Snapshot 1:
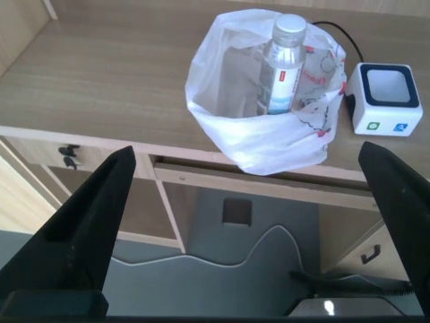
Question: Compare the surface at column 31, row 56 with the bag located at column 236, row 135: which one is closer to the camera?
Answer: The bag located at column 236, row 135

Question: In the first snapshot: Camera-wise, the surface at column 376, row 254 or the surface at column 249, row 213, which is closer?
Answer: The surface at column 376, row 254

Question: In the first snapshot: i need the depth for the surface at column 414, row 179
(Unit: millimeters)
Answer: About 99 mm

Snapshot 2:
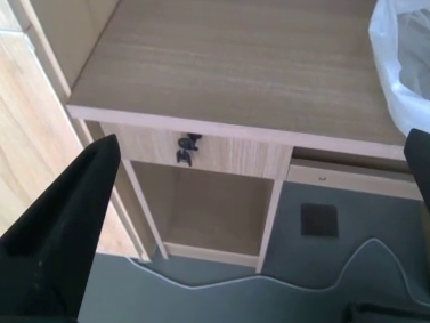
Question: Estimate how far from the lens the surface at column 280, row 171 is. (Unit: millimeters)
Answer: About 580 mm

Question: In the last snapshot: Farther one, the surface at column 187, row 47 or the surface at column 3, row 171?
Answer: The surface at column 3, row 171

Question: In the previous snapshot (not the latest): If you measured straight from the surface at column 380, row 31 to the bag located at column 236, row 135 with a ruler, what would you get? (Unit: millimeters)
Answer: About 521 mm

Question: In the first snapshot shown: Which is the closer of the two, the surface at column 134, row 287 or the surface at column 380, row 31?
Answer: The surface at column 380, row 31

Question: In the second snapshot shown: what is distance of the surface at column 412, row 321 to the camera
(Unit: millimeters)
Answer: About 986 mm

